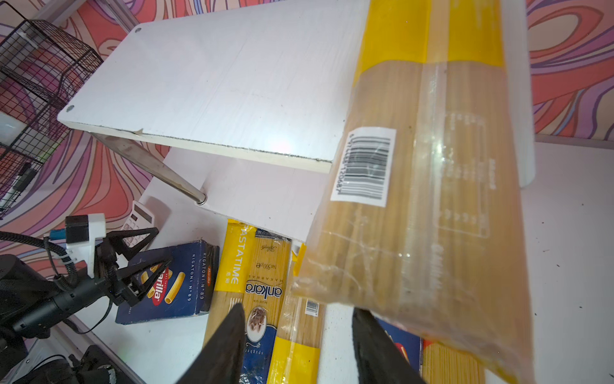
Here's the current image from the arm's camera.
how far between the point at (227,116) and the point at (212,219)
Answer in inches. approximately 17.5 in
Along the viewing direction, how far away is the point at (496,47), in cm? approximately 12.0 cm
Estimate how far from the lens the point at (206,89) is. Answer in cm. approximately 22.1 cm
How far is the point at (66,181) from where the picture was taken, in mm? approximately 589 mm
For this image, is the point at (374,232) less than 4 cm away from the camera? nope
